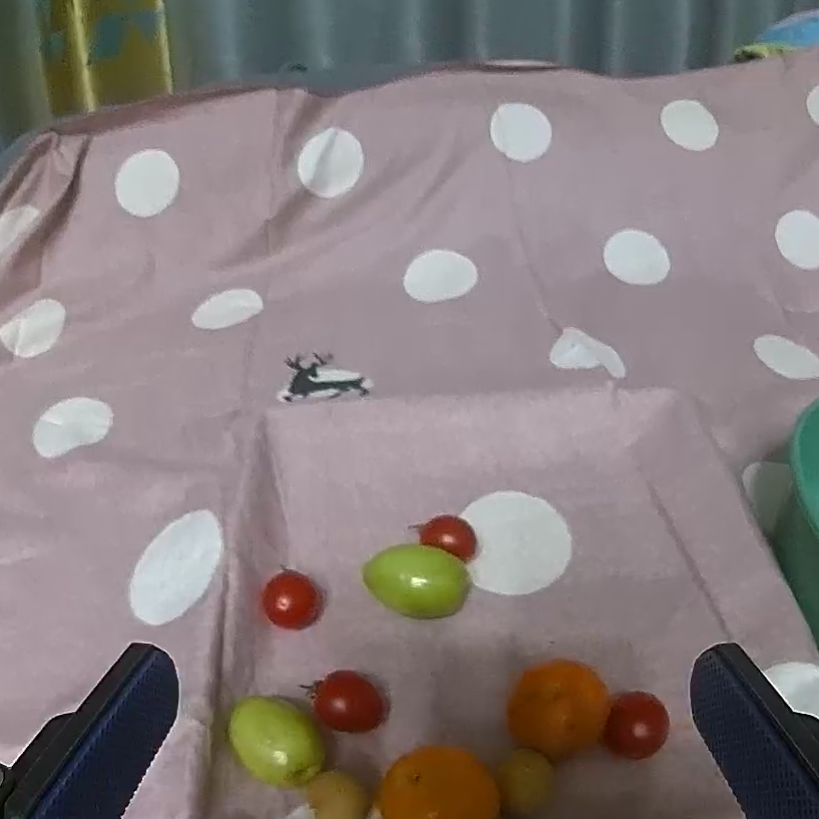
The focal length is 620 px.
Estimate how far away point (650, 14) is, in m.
0.860
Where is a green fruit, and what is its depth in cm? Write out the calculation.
Location: (422, 581)
Edge pixels: (363, 569), (468, 592)
Span in the image = sqrt((468 - 363)^2 + (592 - 569)^2) = 107 px
Physical span ≈ 5.2 cm
Depth = focal length * physical span / span in the image = 620 * 5.2 / 107 = 30.1 cm
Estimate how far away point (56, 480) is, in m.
0.369
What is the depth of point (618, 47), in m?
0.918
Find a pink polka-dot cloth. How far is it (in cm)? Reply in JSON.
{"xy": [255, 333], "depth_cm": 50.9}
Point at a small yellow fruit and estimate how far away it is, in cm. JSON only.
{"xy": [528, 772], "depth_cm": 22.0}
